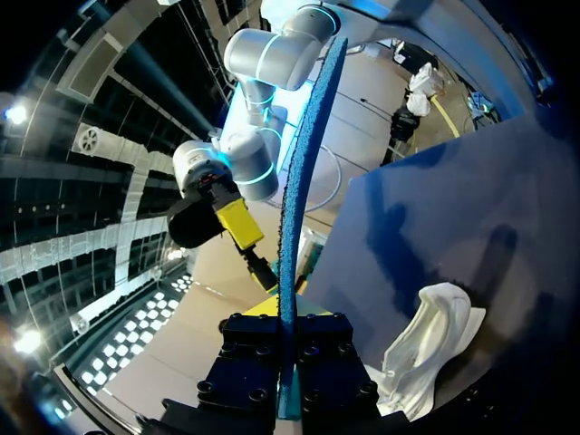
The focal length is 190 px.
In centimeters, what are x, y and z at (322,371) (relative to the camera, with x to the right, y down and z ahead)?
(1.2, 5.5, 5.4)

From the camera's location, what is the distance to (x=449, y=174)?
0.308 m

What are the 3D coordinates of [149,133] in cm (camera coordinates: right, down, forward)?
(-372.4, -236.1, 372.5)

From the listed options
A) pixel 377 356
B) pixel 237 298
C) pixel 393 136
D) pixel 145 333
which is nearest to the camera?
pixel 377 356

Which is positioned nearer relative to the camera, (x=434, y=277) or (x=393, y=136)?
(x=434, y=277)

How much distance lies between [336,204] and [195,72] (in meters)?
5.538

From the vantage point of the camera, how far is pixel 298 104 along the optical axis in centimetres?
140.8

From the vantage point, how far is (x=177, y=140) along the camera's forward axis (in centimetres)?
508.2

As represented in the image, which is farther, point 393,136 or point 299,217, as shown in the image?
point 393,136

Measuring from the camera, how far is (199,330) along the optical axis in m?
1.928

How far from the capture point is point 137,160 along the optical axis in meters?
3.622

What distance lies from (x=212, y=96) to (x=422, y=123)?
255.05 inches

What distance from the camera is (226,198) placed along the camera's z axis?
166 mm

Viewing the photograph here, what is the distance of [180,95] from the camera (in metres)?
3.763

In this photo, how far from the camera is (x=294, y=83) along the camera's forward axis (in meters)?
0.309

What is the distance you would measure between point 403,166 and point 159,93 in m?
5.607

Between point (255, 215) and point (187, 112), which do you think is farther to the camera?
point (187, 112)

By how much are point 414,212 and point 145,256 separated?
23.893 ft

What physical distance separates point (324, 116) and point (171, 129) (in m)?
6.346

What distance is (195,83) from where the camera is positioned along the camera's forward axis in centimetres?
413.4

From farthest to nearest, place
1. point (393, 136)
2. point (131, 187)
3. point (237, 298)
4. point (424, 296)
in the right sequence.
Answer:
point (131, 187), point (237, 298), point (393, 136), point (424, 296)

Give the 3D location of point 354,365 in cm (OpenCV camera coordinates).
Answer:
(2.5, 5.5, 5.5)

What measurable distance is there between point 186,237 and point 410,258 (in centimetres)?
44.5
